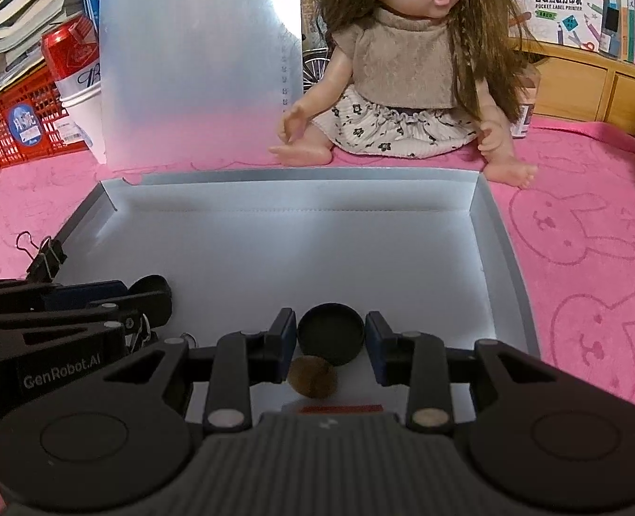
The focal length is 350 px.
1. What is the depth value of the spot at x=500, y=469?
4.2 cm.
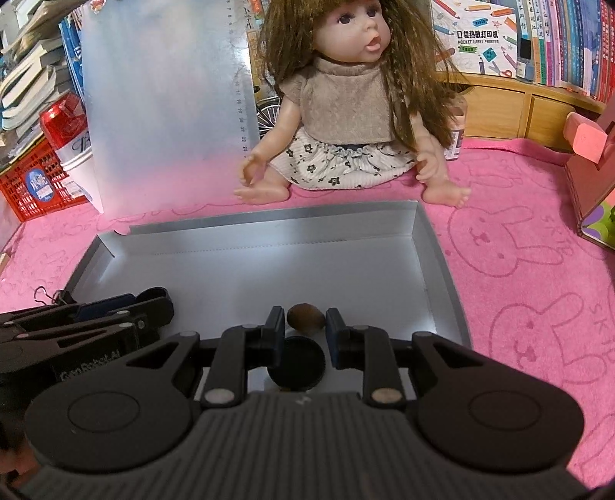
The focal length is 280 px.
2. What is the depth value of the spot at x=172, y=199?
30.1 cm.
